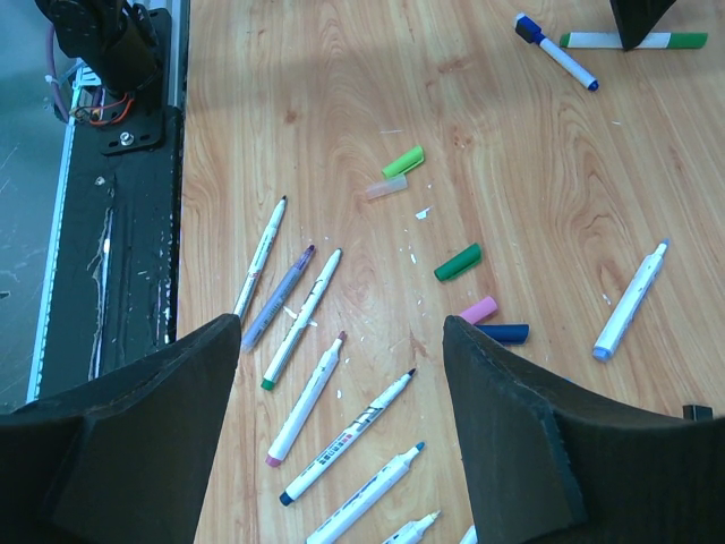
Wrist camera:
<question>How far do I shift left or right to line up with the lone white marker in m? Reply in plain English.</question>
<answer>0.210 meters right or so.</answer>
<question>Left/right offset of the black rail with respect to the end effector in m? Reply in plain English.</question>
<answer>About 0.233 meters left, I think.</answer>
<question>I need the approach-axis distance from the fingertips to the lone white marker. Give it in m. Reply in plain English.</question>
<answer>The lone white marker is 0.112 meters ahead.</answer>
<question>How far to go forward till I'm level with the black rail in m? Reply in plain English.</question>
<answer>0.227 meters from the fingertips.</answer>
